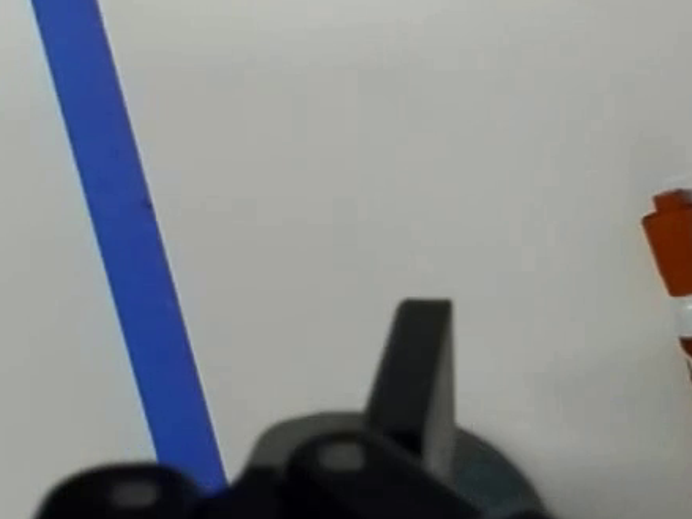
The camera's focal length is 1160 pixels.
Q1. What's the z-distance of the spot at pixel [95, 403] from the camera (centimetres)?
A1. 41.5 cm.

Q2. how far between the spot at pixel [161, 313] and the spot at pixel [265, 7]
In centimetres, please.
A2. 10.8 cm.

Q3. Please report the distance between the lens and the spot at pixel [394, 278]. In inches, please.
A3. 14.1 in.

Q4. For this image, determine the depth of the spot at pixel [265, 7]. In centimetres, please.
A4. 35.6 cm.

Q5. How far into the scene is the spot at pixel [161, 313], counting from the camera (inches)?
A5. 15.6 in.

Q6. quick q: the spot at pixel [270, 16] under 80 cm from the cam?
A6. Yes.

